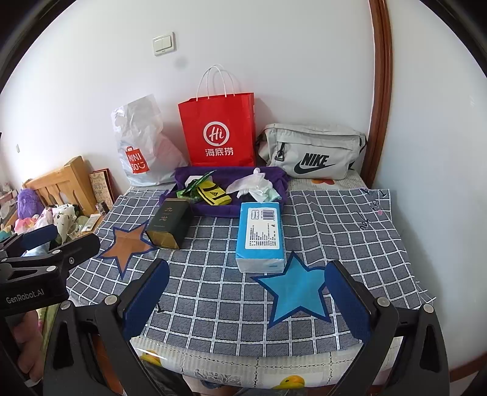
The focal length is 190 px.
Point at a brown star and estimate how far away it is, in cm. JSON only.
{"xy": [127, 244], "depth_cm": 42.7}
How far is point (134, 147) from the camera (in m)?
0.51
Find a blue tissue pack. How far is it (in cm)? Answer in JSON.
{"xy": [261, 252], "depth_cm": 33.6}
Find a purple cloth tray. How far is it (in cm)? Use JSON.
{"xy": [224, 176], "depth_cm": 63.0}
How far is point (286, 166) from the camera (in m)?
0.60
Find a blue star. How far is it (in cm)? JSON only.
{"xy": [296, 289], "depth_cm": 32.3}
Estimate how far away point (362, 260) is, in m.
0.35
